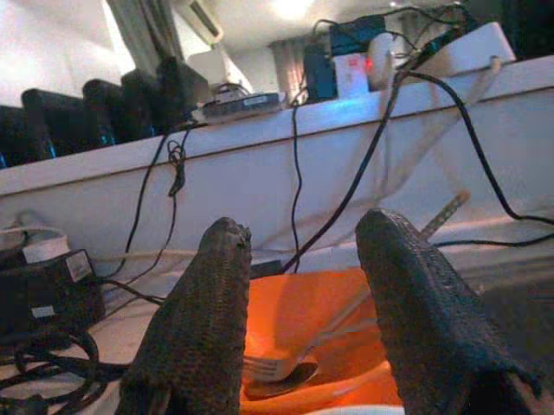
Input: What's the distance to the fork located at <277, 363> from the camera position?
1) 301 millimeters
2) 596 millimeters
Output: 1
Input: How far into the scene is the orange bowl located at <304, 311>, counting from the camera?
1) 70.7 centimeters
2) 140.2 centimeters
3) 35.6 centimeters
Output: 3
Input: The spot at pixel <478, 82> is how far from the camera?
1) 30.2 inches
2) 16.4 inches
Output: 2
